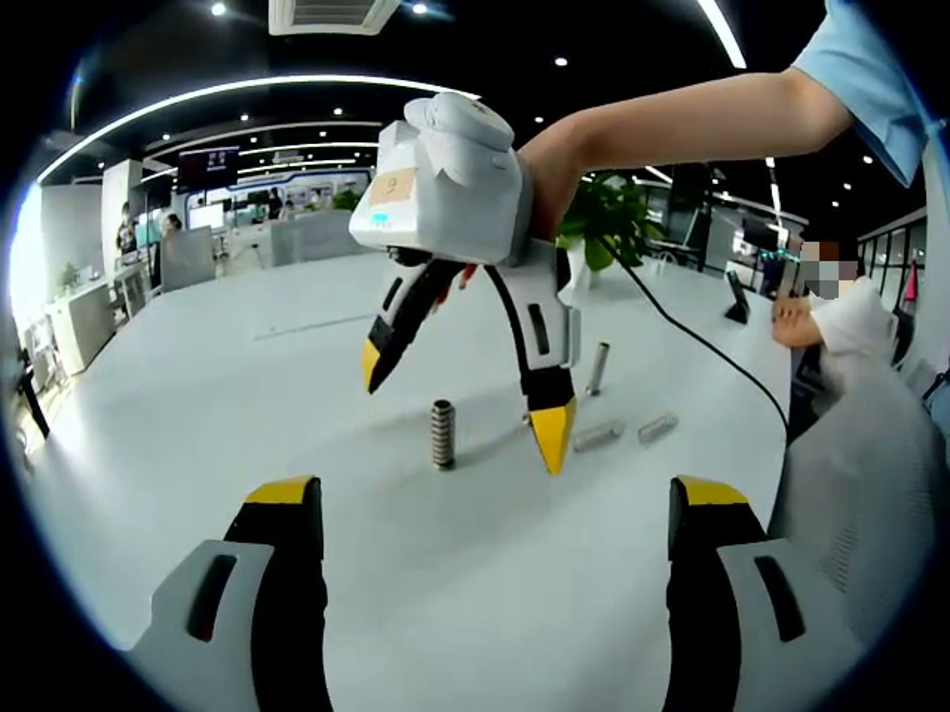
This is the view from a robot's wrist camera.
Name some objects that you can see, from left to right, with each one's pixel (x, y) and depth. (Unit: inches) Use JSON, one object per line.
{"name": "gray office chair", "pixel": [322, 235], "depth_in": 37.8}
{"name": "silver metal cylinder", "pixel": [443, 416], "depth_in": 7.9}
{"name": "silver metal cylinder", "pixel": [584, 441], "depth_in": 9.7}
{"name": "silver metal cylinder", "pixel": [593, 387], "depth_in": 12.8}
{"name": "green potted plant", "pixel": [612, 208], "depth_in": 23.6}
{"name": "silver metal cylinder", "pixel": [656, 429], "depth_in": 10.2}
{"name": "black display screen", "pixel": [692, 186], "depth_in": 55.7}
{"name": "black smartphone", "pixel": [738, 312], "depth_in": 27.4}

